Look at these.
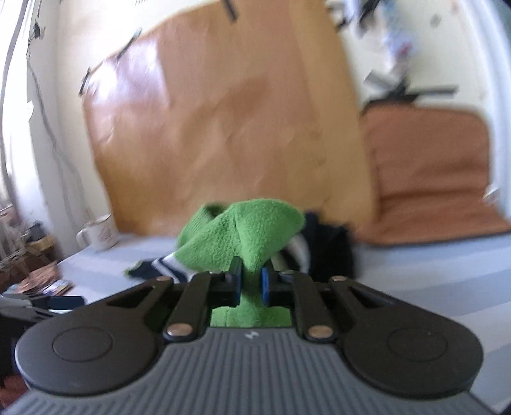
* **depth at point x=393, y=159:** 317 mm
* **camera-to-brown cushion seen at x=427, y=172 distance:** 304 mm
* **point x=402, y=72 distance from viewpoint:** 281 mm
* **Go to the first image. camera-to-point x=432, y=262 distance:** 243 mm
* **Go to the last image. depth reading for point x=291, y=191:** 383 mm
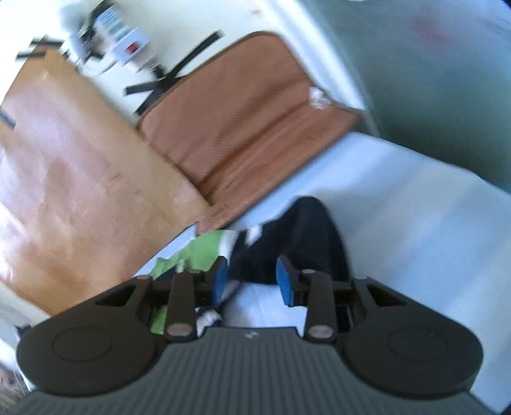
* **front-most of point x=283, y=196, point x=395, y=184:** point x=395, y=184
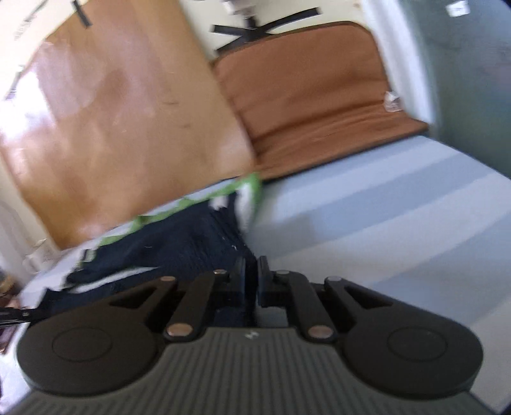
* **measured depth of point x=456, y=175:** 204 mm
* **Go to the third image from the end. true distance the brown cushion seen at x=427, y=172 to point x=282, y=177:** 247 mm
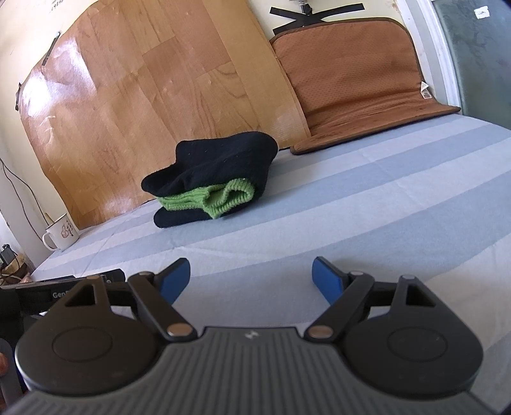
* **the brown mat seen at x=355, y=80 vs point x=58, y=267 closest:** the brown mat seen at x=355, y=80
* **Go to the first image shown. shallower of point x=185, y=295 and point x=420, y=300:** point x=185, y=295
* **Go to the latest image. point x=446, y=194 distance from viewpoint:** 146 mm
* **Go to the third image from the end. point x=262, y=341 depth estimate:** 55 mm
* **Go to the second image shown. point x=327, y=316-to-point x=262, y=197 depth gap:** 327 mm
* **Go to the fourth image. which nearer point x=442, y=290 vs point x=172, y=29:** point x=442, y=290
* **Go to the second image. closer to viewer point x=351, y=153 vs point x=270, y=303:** point x=270, y=303
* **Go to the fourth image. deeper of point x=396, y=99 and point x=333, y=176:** point x=396, y=99
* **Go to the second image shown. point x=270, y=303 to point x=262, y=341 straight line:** 207 mm
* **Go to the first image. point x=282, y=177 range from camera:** 383 mm
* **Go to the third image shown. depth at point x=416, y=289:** 135 mm
